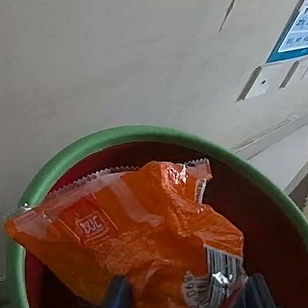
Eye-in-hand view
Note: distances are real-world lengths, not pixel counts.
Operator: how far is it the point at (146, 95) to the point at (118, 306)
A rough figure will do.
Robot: roughly 39 cm
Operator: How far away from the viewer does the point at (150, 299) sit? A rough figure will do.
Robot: 11 cm, roughly.
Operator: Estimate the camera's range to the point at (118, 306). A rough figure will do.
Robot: Close to 10 cm.
